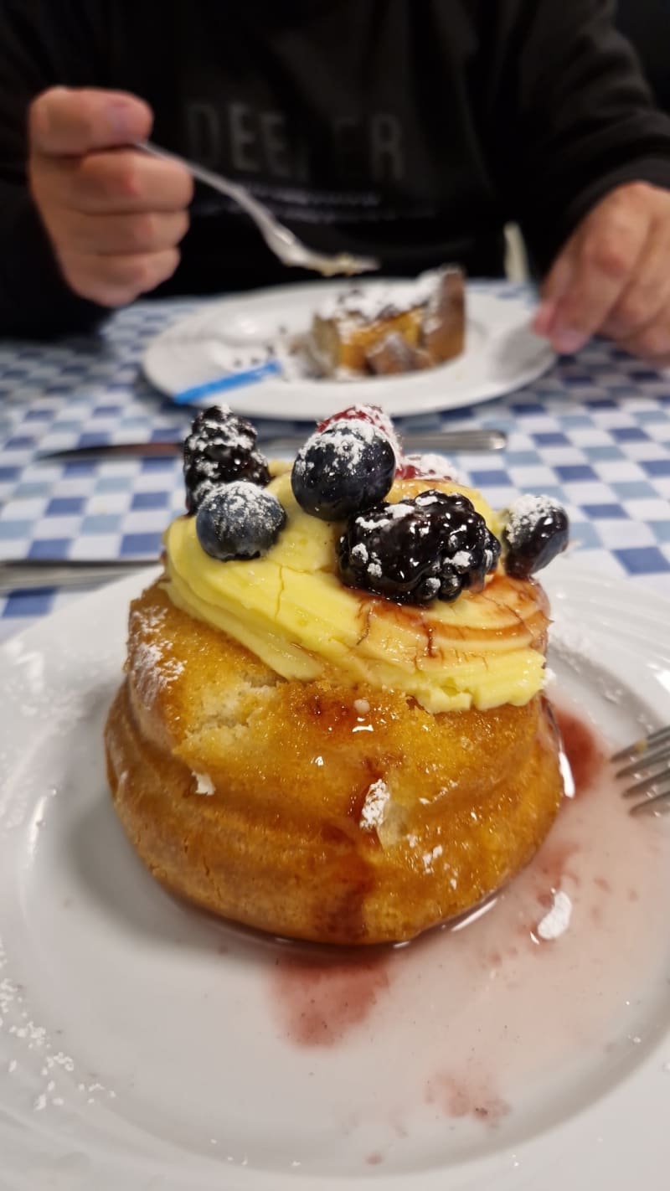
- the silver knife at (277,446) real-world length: 17.3 centimetres
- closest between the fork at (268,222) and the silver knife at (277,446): The silver knife
